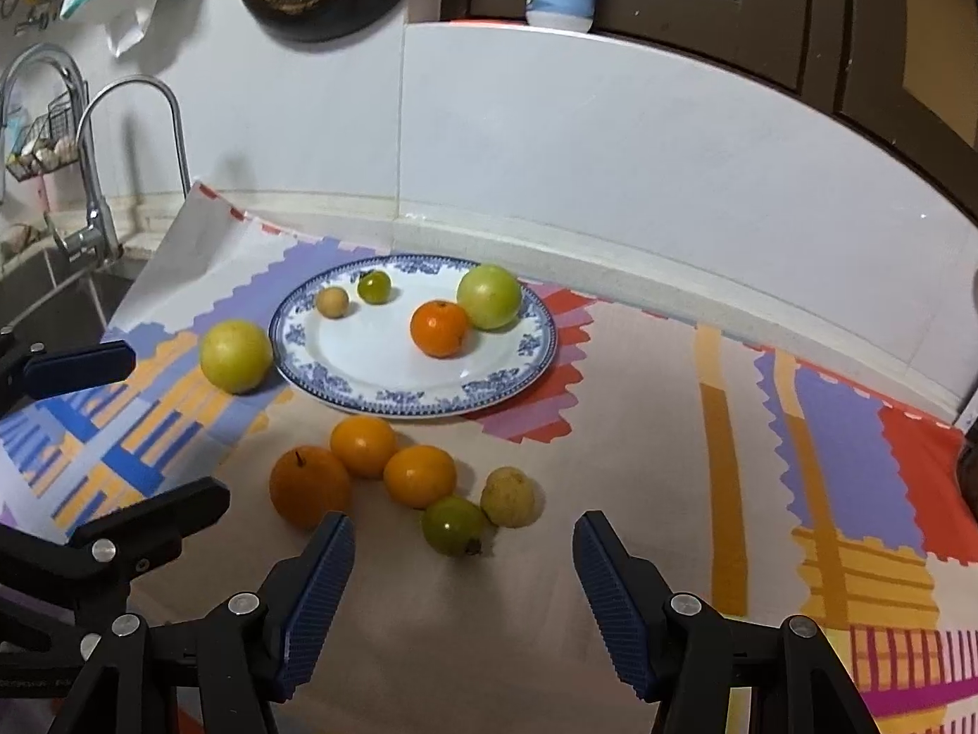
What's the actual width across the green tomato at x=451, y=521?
2.8 cm
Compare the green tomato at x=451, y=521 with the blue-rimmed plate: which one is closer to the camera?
the green tomato
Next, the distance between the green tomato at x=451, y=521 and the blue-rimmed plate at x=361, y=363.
15.0 cm
